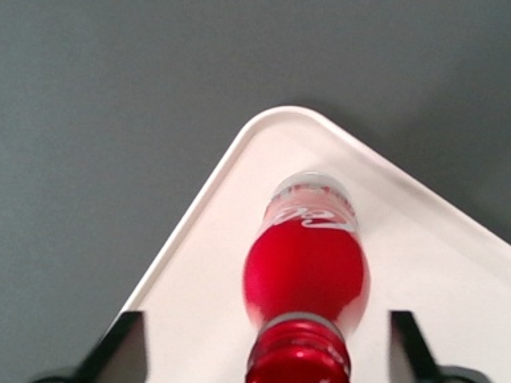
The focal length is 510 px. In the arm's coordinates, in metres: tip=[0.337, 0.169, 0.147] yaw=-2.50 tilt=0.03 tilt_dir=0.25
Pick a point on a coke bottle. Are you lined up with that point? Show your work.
Coke bottle: at (305, 265)
Going straight down, the gripper lands at: (261, 328)
Offset right in the image ≈ 0.013 m
Offset up in the image ≈ 0.009 m
Image right, in the arm's axes = (cos(yaw), sin(yaw)) = (cos(-2.50), sin(-2.50)) = (-0.801, -0.598)
Image up, in the arm's axes = (-sin(yaw), cos(yaw)) = (0.598, -0.801)
Move = offset right × image right + offset up × image up = 0.013 × (-0.801, -0.598) + 0.009 × (0.598, -0.801) = (-0.005, -0.015) m
Goal = tip + move = (0.337, 0.169) + (-0.005, -0.015) = (0.332, 0.154) m
Length of the move = √((-0.005)² + (-0.015)²) = 0.016 m
Lined up (within 0.02 m)? 0.016 < 0.02, so yes
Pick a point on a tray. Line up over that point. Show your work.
Tray: at (460, 285)
Going straight down, the gripper lands at: (261, 328)
Offset right in the image ≈ 0.106 m
Offset up in the image ≈ -0.048 m (as if seen from straight overhead; perspective puts the point's pixel above the landing spot)
Image right, in the arm's axes = (cos(yaw), sin(yaw)) = (cos(-2.50), sin(-2.50)) = (-0.801, -0.598)
Image up, in the arm's axes = (-sin(yaw), cos(yaw)) = (0.598, -0.801)
Move = offset right × image right + offset up × image up = 0.106 × (-0.801, -0.598) + (-0.048) × (0.598, -0.801) = (-0.114, -0.025) m
Goal = tip + move = (0.337, 0.169) + (-0.114, -0.025) = (0.223, 0.144) m
Length of the move = √((-0.114)² + (-0.025)²) = 0.117 m
Lined up already (within 0.02 m)? 0.117 ≥ 0.02, so no
